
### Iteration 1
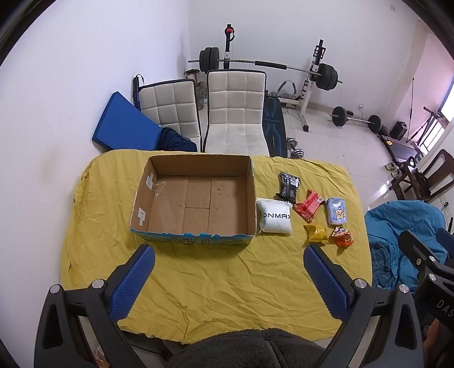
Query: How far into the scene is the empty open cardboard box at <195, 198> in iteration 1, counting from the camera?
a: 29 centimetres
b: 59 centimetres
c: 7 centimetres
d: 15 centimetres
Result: b
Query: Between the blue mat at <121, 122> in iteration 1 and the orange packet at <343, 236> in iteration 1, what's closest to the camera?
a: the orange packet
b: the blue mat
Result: a

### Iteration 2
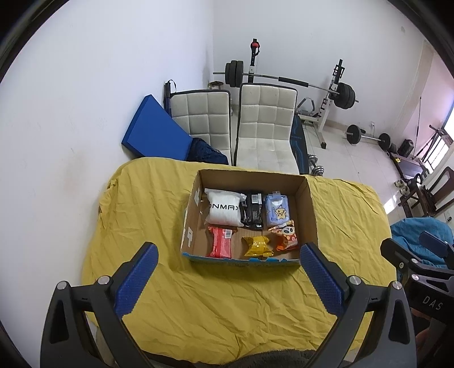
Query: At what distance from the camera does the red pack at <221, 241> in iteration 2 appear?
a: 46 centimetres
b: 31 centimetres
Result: a
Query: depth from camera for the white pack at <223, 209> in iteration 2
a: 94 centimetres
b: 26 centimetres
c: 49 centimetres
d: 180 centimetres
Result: c
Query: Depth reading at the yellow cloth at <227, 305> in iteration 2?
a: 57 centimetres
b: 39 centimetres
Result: b
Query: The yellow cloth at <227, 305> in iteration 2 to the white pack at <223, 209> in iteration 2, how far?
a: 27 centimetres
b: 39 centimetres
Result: a
